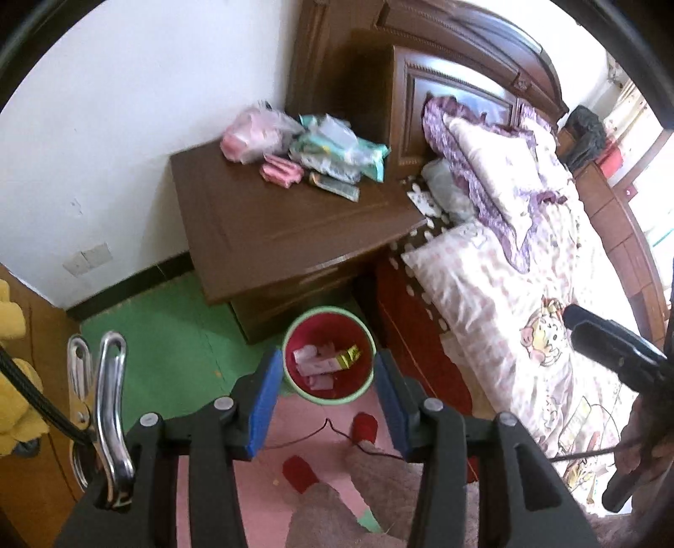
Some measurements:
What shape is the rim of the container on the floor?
The rim of the container is round.
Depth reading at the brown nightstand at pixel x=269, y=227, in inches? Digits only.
17.2
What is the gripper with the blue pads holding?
Nothing, it's empty
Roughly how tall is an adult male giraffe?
An adult male giraffe is roughly 5 metres tall.
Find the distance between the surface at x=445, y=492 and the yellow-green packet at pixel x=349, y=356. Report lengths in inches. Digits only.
26.9
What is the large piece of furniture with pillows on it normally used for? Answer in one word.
Sleeping
